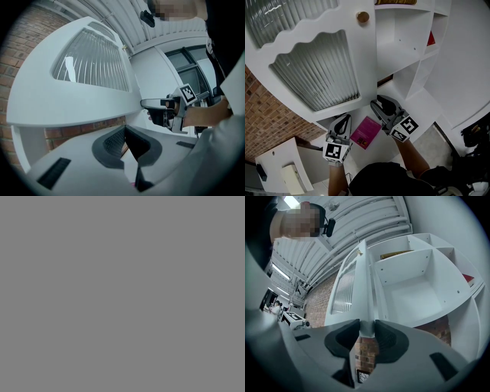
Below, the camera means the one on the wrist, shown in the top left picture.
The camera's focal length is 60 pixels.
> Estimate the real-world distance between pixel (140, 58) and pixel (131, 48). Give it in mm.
About 401 mm, straight-line.
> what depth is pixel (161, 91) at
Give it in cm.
101.3 cm.
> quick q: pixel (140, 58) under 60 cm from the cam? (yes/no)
No.
